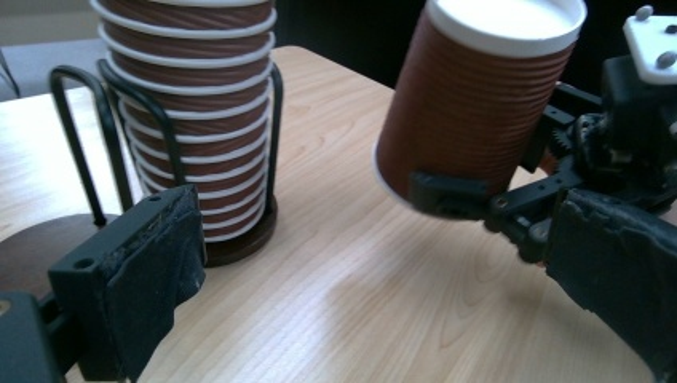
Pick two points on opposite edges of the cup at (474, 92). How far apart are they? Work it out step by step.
Actual size ≈ 7.9 cm
Edge pixels: (403, 66), (540, 117)
Apparent size = sqrt((540 - 403)^2 + (117 - 66)^2) = 146 px
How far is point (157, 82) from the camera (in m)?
0.167
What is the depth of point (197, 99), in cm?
17.6
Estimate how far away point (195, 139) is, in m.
0.188
